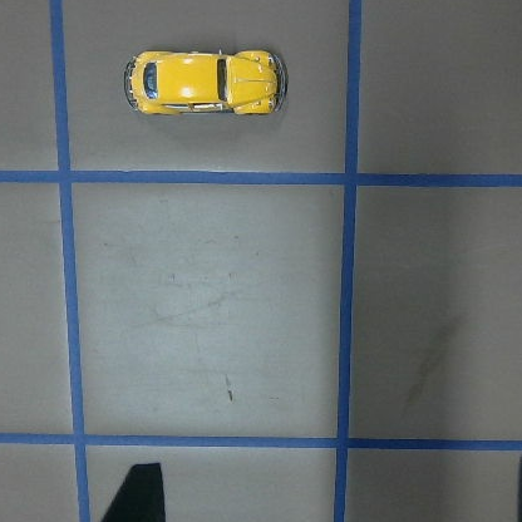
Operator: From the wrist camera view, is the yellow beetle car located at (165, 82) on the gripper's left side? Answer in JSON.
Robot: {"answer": true}
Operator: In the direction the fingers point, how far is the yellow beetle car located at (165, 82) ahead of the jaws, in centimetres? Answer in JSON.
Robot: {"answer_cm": 29.8}
